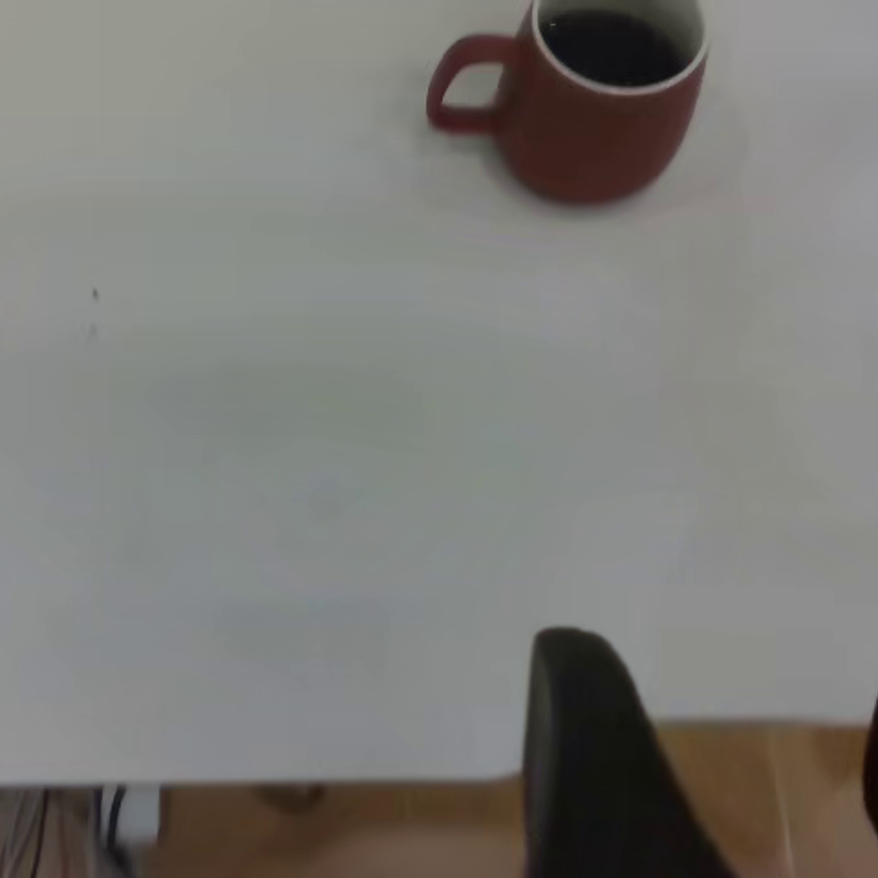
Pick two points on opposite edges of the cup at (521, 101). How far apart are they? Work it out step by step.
Real size ~ 12.7 cm
Edge pixels: (427, 101), (695, 101)
Apparent size = 695 - 427 = 268 px
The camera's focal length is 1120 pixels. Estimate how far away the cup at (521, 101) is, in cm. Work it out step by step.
Distance = focal length * real size / apparent size = 1120 * 12.7 / 268 = 53.1 cm
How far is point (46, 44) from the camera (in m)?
0.59
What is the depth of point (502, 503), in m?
0.51
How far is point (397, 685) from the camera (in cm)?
47.8
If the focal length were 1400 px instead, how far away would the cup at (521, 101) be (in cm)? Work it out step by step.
Distance = focal length * real size / apparent size = 1400 * 12.7 / 268 = 66.3 cm
